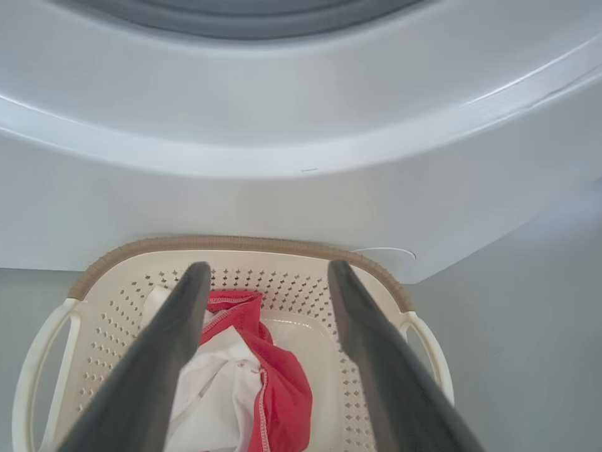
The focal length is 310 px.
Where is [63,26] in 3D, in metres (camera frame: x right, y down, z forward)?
(-0.113, -0.096, 0.134)

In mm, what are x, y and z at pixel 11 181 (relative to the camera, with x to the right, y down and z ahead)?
(-203, -32, 191)

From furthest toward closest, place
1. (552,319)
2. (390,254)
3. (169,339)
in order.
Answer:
(552,319), (390,254), (169,339)

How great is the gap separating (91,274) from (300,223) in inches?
7.16

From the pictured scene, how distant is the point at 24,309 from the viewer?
1.064 ft

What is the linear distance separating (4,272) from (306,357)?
0.40 meters

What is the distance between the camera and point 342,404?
351 mm

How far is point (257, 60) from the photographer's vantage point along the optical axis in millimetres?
165

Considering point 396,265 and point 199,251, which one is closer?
point 199,251

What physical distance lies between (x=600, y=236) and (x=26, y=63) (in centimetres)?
97.1

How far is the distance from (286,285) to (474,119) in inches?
9.42

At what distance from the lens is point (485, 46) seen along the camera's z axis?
0.562 ft

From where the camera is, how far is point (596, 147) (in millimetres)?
222

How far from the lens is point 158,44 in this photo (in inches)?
5.87

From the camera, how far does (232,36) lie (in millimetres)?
152

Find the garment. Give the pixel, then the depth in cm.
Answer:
(275,383), 25.7 cm

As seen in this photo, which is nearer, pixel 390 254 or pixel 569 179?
pixel 569 179

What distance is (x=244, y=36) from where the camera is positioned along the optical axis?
0.15m
